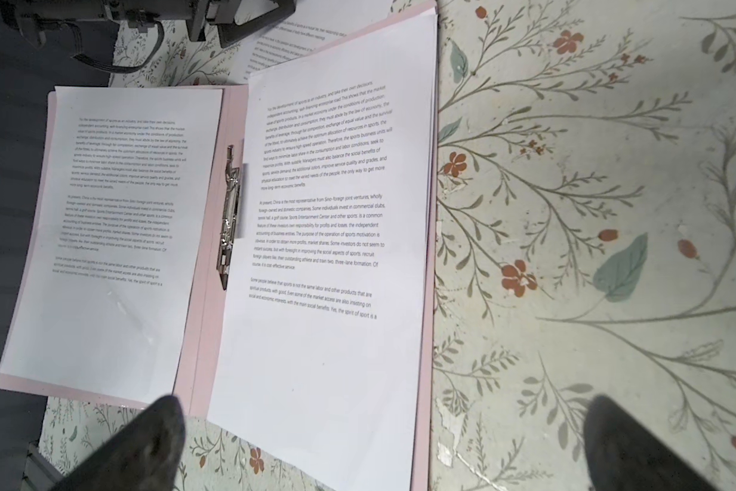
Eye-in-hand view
If y increases upward from the bottom of the image, is the y of the metal clip minus the y of the pale pink folder positive or negative?
Answer:
positive
If the metal clip were removed, would the number of items to the right of the gripper, from the camera's view, go down?
Answer:
no
Would the NumPy slice img[:, img.shape[1] // 2:] include the metal clip?
Answer:
no
Would you be wrong to say the pale pink folder is in neither the centre nor the right of the picture?
Answer:
no
